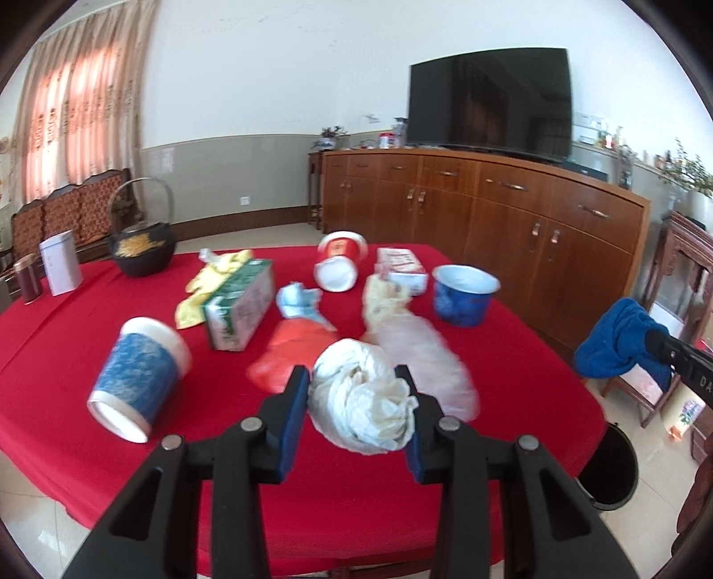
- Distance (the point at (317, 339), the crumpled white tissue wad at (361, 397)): 0.4ft
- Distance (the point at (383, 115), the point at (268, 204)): 4.7ft
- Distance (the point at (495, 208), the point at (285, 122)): 7.4ft
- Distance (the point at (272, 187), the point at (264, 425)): 9.2ft
